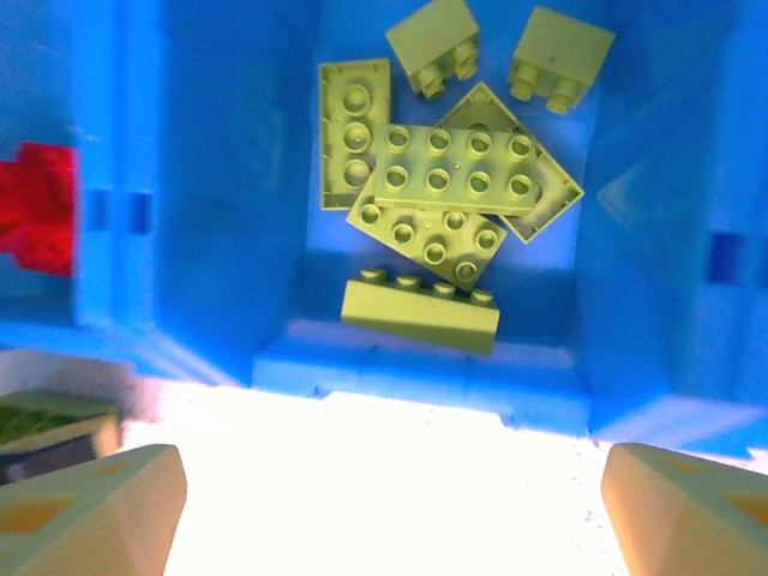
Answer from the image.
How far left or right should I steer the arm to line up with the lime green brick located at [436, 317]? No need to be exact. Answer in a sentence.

Lining my fingers up with the lime green brick located at [436, 317] takes a sideways move of 19 mm to the right.

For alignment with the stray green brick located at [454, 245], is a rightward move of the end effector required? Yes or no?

yes

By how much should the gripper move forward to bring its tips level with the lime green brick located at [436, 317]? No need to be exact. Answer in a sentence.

The gripper's remaining advance to be level with the lime green brick located at [436, 317] is 100 mm.

